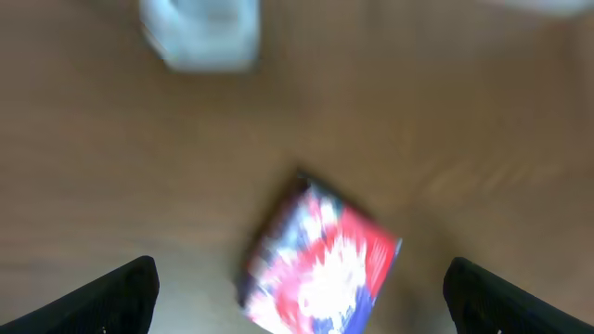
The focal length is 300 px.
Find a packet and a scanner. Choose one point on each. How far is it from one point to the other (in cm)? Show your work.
Packet: at (320, 270), depth ≈ 26.4 cm
Scanner: at (200, 32), depth ≈ 26.0 cm
Offset across the image ≈ 23.2 cm
Depth offset = 26.4 - 26.0 = 0.4 cm
Total distance = √(offset across the image² + depth offset²) = √(23.2² + 0.4²) = 23.2 cm
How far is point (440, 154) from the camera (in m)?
0.43
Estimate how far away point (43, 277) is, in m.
0.24
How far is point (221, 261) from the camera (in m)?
0.30
